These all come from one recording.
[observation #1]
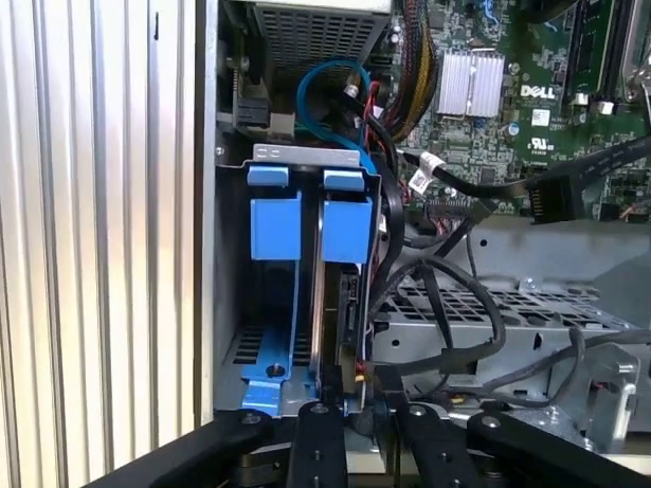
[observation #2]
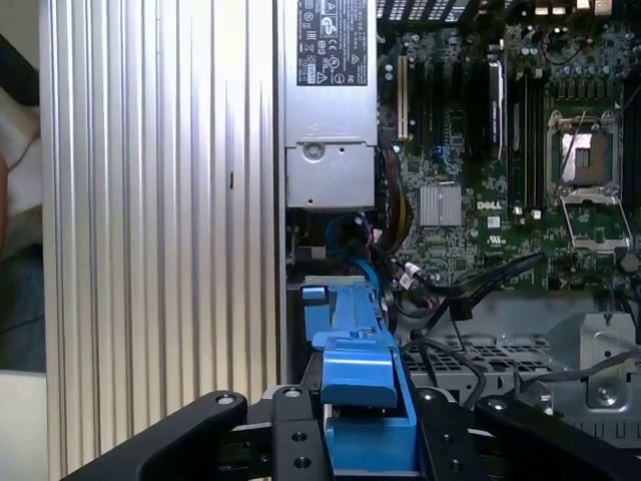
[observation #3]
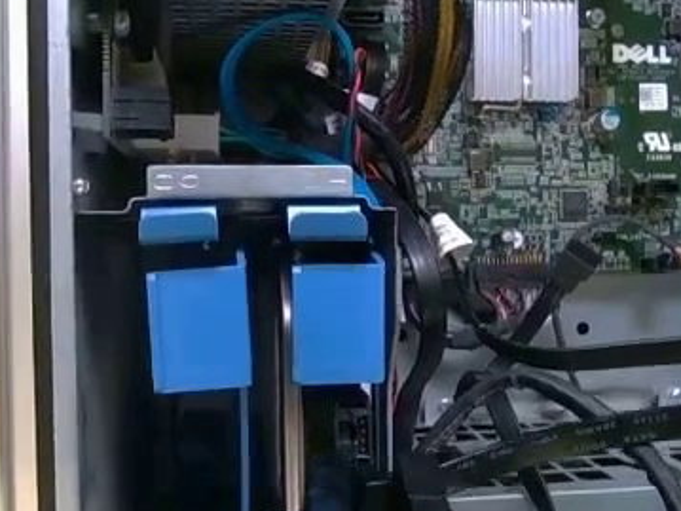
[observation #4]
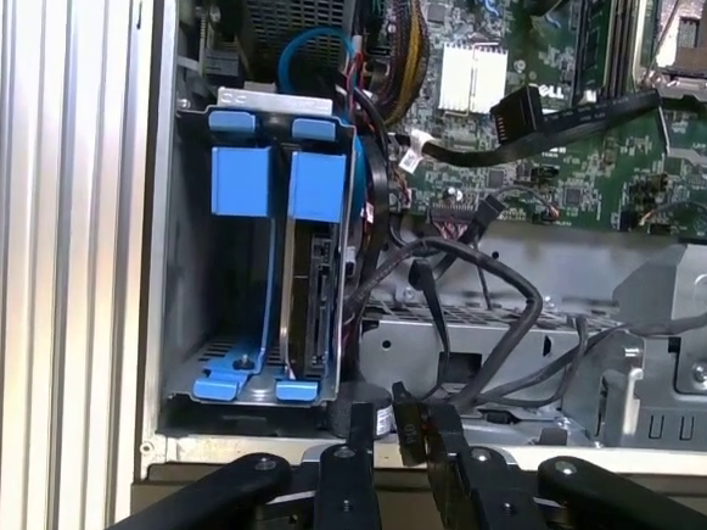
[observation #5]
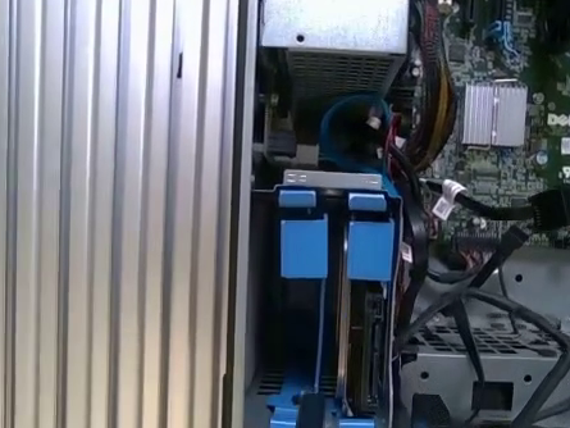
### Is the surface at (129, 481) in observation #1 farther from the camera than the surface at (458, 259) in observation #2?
No

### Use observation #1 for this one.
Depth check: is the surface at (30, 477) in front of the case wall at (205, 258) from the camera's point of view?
No

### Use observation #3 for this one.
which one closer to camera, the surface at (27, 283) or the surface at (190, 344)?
The surface at (190, 344)

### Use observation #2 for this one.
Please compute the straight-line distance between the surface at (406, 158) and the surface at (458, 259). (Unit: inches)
4.8 inches

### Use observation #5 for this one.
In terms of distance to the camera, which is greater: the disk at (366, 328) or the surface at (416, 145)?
The surface at (416, 145)

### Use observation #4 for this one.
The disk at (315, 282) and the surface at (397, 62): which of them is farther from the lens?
The surface at (397, 62)

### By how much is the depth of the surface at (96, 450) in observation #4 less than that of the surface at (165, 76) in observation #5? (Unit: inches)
7.9 inches

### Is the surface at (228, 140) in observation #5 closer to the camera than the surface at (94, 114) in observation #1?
No

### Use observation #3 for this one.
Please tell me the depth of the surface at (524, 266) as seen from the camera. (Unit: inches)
12.1 inches

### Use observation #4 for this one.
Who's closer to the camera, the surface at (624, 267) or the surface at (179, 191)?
The surface at (179, 191)

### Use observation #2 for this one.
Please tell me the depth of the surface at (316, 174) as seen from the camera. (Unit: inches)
11.1 inches

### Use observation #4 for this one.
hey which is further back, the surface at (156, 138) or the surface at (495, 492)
The surface at (156, 138)

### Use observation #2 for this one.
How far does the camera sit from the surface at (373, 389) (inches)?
4.1 inches

